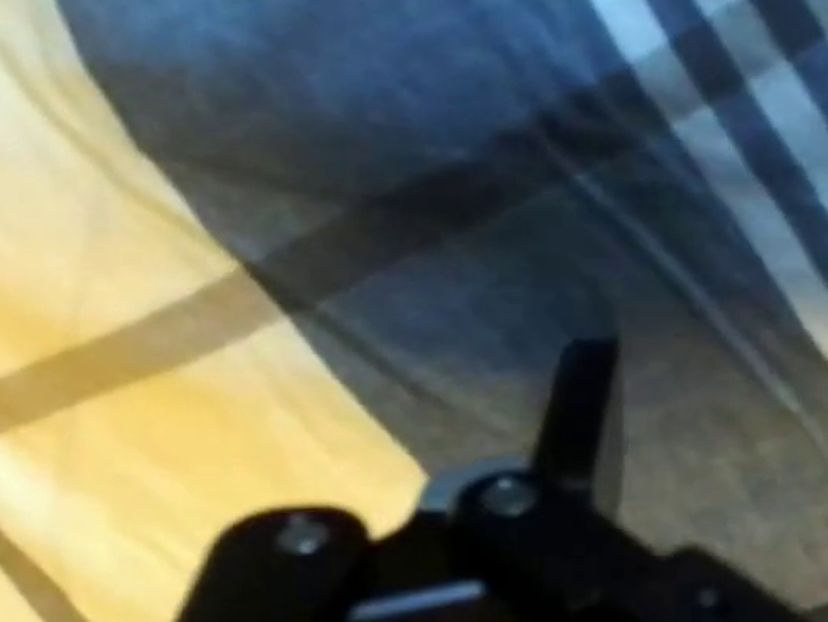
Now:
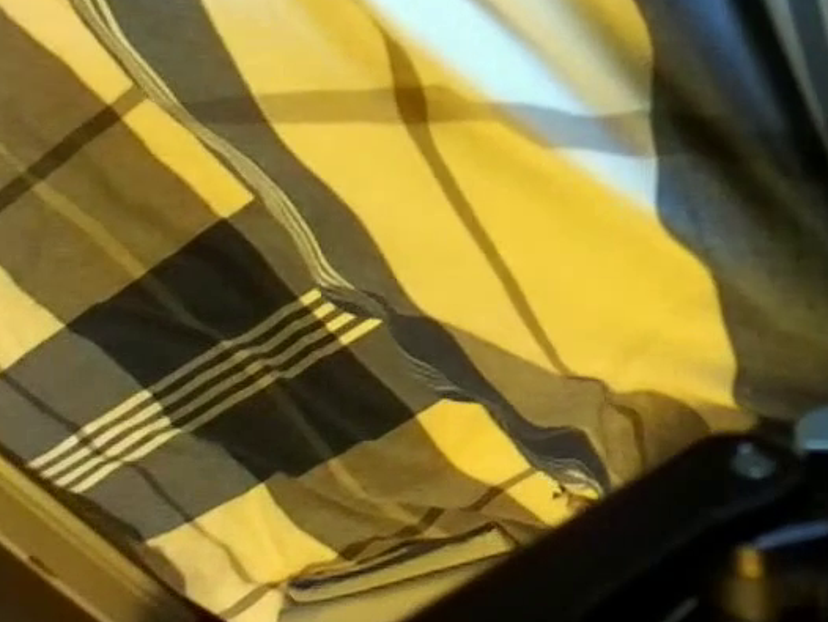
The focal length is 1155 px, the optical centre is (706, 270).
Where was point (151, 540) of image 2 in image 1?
out of view
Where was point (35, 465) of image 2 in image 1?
out of view
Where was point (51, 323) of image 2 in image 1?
out of view
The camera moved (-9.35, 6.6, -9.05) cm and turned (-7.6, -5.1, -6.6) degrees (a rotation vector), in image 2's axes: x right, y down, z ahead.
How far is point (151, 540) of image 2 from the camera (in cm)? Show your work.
Same point in image 1: out of view, so can't triangulate
Depth by eye ≈ 82.3 cm
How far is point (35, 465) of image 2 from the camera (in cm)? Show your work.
Same point in image 1: out of view, so can't triangulate
Depth by eye ≈ 79.1 cm
